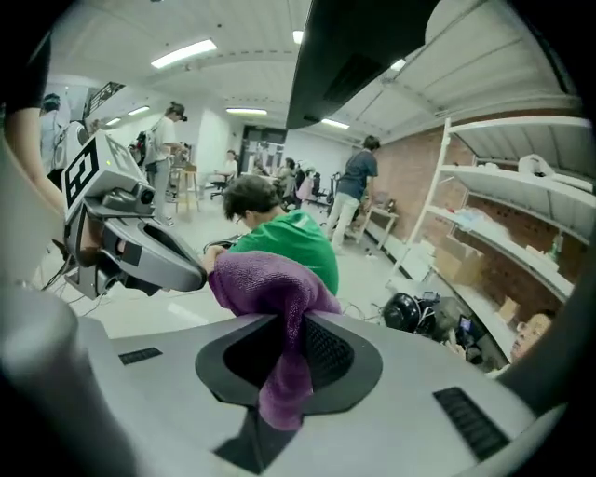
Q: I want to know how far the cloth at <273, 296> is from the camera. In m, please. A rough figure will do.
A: The estimated depth of the cloth at <273, 296> from the camera is 0.1 m.
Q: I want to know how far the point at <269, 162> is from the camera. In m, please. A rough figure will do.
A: The estimated depth of the point at <269, 162> from the camera is 4.2 m.
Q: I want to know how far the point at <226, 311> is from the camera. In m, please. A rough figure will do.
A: The estimated depth of the point at <226, 311> from the camera is 0.8 m.
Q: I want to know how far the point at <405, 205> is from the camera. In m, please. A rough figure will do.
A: The estimated depth of the point at <405, 205> from the camera is 2.1 m.
